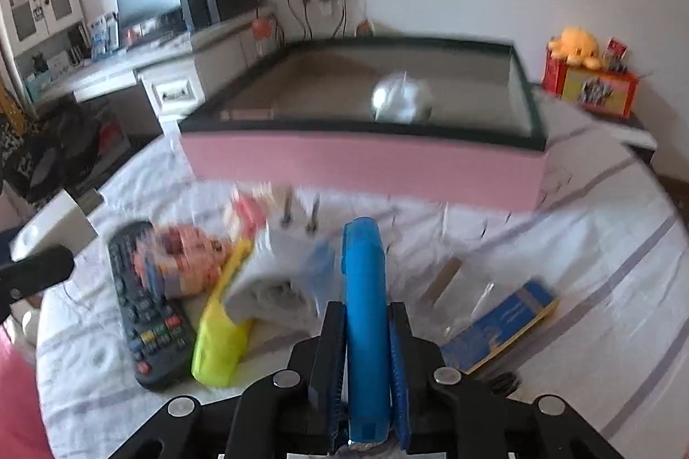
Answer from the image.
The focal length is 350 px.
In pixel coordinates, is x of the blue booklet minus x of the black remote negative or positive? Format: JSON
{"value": "positive"}
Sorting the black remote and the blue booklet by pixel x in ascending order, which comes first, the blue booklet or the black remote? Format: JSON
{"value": "the black remote"}
